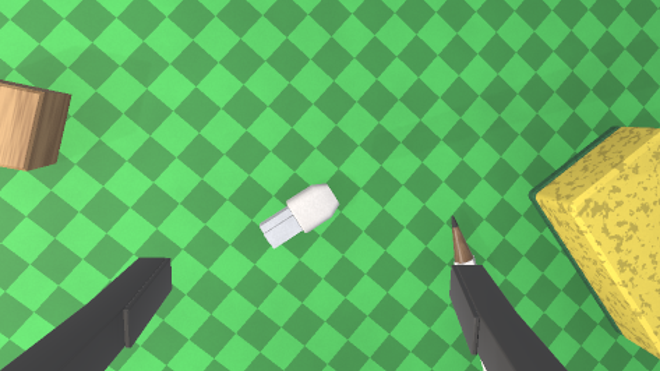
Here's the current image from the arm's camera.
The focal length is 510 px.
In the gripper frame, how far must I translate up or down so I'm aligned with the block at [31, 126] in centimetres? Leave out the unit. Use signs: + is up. 3.9
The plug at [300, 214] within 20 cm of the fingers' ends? Yes.
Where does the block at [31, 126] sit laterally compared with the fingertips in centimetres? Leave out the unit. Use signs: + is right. -10.3
